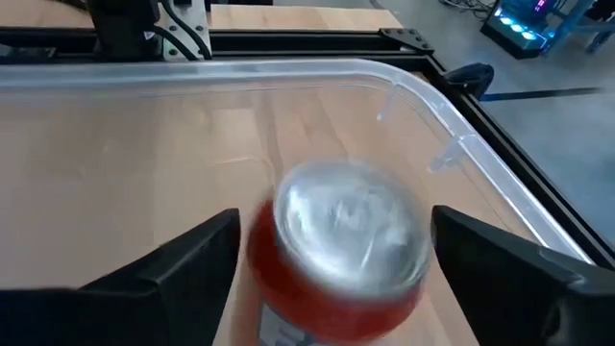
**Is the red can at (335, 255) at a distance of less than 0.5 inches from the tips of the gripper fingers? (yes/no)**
no

